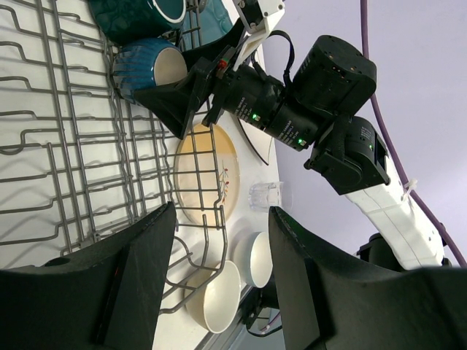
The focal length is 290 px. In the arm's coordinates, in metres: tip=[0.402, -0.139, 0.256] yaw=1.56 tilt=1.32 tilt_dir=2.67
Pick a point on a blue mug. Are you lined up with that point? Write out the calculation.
Blue mug: at (147, 63)
Where the gripper would land if it went straight down: (8, 214)
Error right in the picture ≈ 0.080 m
Error up in the picture ≈ 0.175 m
Picture right, in the arm's axes = (cos(yaw), sin(yaw)) = (cos(1.56), sin(1.56)) = (0.011, 1.000)
Picture up, in the arm's axes = (-sin(yaw), cos(yaw)) = (-1.000, 0.011)
Move = error right × picture right + error up × picture up = 0.080 × (0.011, 1.000) + 0.175 × (-1.000, 0.011) = (-0.174, 0.082) m
Target = tip + move = (0.402, -0.139) + (-0.174, 0.082) = (0.228, -0.057) m
Distance to move = √((-0.174)² + 0.082²) = 0.192 m
Lined up (within 0.02 m)? 0.192 ≥ 0.02, so no
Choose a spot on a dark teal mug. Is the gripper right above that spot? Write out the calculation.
Dark teal mug: at (127, 21)
Where the gripper would land if it went straight down: (8, 214)
Error right in the picture ≈ 0.071 m
Error up in the picture ≈ 0.237 m
Picture right, in the arm's axes = (cos(yaw), sin(yaw)) = (cos(1.56), sin(1.56)) = (0.011, 1.000)
Picture up, in the arm's axes = (-sin(yaw), cos(yaw)) = (-1.000, 0.011)
Move = error right × picture right + error up × picture up = 0.071 × (0.011, 1.000) + 0.237 × (-1.000, 0.011) = (-0.236, 0.074) m
Target = tip + move = (0.402, -0.139) + (-0.236, 0.074) = (0.166, -0.065) m
Distance to move = √((-0.236)² + 0.074²) = 0.247 m
Lined up (within 0.02 m)? 0.247 ≥ 0.02, so no
